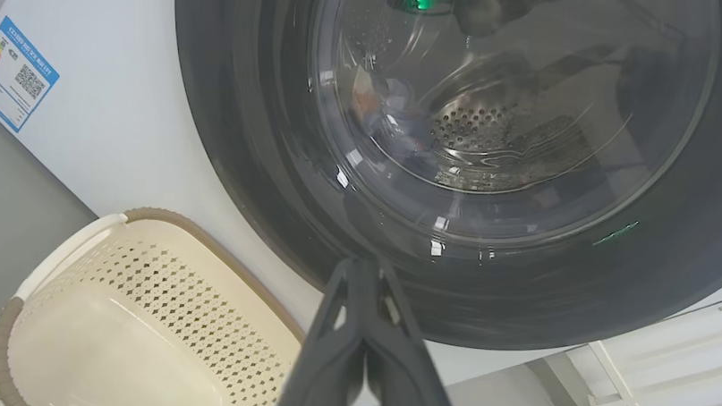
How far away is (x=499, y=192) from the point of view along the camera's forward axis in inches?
15.01

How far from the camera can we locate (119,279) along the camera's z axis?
47.4cm

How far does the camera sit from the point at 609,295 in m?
0.356

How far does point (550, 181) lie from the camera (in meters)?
0.363

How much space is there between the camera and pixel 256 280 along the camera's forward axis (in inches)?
18.93

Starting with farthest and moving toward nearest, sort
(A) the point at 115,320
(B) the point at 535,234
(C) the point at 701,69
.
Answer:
1. (A) the point at 115,320
2. (B) the point at 535,234
3. (C) the point at 701,69

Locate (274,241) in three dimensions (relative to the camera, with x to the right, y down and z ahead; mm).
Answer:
(-79, 36, 399)

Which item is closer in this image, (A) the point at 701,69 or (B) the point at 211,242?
(A) the point at 701,69

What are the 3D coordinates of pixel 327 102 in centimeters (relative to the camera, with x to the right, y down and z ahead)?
(-2.9, -8.5, 36.6)

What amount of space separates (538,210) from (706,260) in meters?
0.129

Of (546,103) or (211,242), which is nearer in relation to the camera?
(546,103)

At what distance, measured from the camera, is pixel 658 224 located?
329 mm

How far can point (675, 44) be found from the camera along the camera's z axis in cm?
28.5

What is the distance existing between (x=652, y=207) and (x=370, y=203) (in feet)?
0.748

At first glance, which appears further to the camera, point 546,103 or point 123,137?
point 123,137

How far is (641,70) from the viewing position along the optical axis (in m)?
0.302

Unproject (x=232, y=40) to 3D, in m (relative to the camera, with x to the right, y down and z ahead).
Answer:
(-0.096, -0.120, 0.320)

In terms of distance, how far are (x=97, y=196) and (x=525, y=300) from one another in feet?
1.471

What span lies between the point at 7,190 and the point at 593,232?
0.562 m

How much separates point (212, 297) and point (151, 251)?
0.082 m

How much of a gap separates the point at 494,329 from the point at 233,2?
345 millimetres

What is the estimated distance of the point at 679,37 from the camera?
0.926 ft

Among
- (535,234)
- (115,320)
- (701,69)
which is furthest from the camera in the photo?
(115,320)
